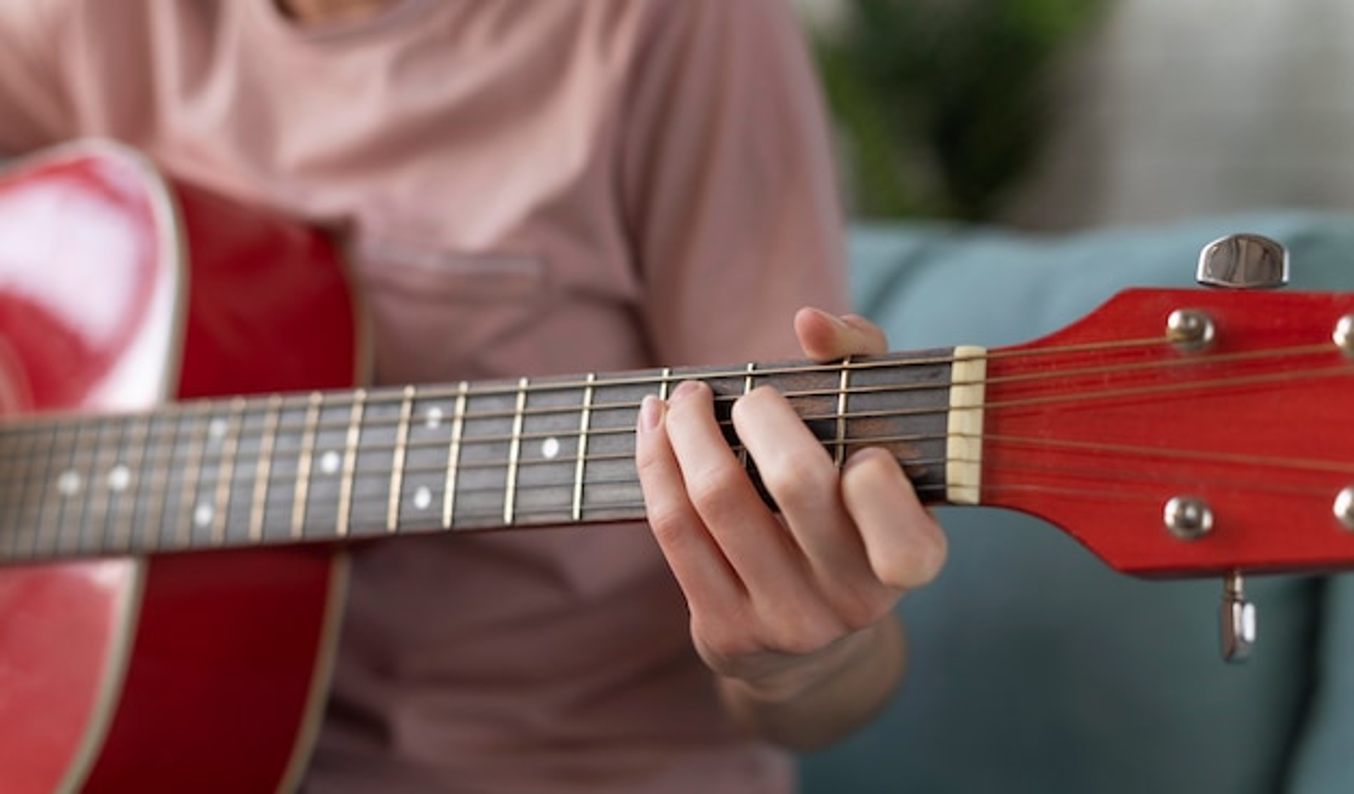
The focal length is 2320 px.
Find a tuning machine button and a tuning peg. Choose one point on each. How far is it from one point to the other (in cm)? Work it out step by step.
Tuning machine button: at (1244, 262), depth ≈ 61.6 cm
Tuning peg: at (1236, 619), depth ≈ 61.7 cm
Difference in the image plane ≈ 9.5 cm
Depth difference = 61.7 − 61.6 = 0.1 cm
Total distance = √(difference in the image plane² + depth difference²) = √(9.5² + 0.1²) = 9.5 cm
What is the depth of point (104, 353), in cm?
88.9
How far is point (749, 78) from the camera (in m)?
0.858
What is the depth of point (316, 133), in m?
0.935
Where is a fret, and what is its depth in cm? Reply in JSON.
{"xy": [550, 453], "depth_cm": 72.2}
